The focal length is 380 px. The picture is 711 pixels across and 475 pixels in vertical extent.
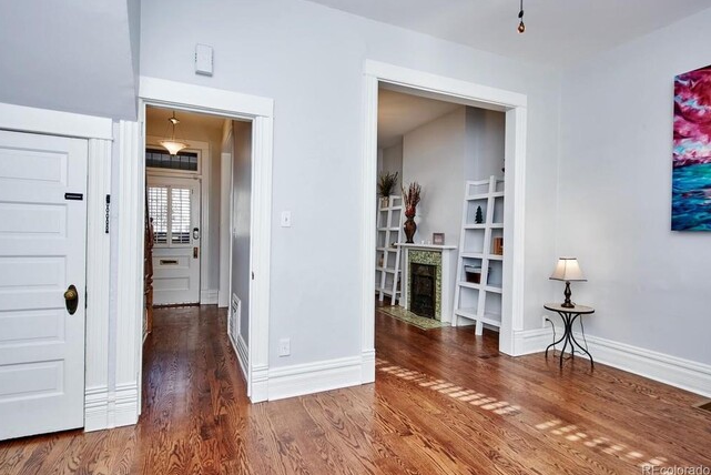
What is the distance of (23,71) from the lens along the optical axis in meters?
2.04

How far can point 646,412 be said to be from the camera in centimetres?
258

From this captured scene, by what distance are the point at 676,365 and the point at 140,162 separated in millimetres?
4256

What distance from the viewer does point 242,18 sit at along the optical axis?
8.60 ft

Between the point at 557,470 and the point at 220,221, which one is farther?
the point at 220,221

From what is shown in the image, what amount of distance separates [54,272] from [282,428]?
5.35 feet

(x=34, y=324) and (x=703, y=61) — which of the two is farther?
(x=703, y=61)

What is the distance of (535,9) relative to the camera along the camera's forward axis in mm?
2886

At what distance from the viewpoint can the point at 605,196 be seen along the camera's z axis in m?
3.59

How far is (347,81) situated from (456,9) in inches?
38.3

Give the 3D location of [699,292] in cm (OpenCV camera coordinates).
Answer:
(265, 42, 293)

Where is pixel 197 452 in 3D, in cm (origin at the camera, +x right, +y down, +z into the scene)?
(-85, 116, 204)

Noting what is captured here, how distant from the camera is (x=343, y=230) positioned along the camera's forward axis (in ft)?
9.74

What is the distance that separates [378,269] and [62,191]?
5.33m

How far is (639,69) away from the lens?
3.35 metres

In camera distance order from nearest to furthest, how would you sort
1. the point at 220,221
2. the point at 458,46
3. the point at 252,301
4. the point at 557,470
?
the point at 557,470 < the point at 252,301 < the point at 458,46 < the point at 220,221

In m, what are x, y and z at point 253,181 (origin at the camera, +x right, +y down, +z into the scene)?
(-0.73, -0.40, 2.70)

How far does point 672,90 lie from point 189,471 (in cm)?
433

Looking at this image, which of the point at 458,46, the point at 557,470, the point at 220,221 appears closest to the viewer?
the point at 557,470

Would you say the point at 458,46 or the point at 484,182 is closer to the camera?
the point at 458,46

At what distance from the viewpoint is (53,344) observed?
2.20 m

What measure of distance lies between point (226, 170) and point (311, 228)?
12.7 feet

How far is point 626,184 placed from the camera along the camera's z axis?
3429mm
